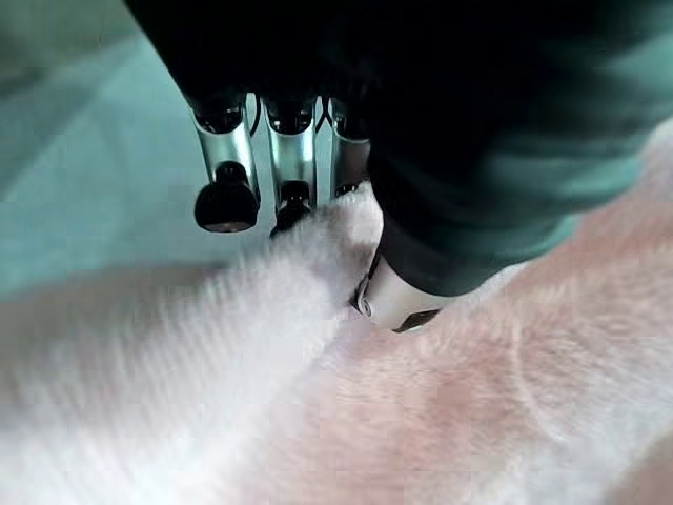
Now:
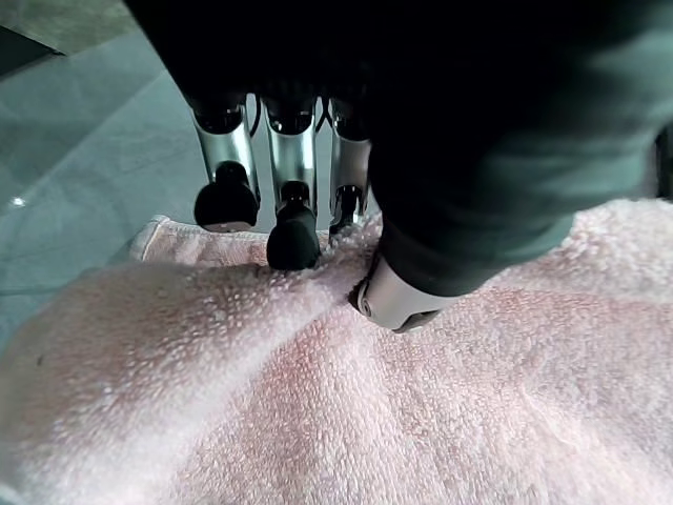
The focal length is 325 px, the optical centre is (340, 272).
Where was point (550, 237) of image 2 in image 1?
on the gripper
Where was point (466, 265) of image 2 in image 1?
on the gripper
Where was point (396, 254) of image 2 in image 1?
on the gripper
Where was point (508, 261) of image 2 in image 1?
on the gripper
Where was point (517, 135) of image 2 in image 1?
on the gripper
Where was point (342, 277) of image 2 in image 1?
moved
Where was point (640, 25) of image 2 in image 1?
on the gripper
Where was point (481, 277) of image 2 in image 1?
on the gripper
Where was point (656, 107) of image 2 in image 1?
on the gripper
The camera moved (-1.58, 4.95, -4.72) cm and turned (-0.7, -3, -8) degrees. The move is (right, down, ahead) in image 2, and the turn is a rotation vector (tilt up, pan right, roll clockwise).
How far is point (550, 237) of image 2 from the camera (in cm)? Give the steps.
Match in image 1: it moves with the camera, so can't triangulate
Depth ≈ 6.5 cm
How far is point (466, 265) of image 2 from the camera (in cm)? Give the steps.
Match in image 1: it moves with the camera, so can't triangulate
Depth ≈ 7.4 cm
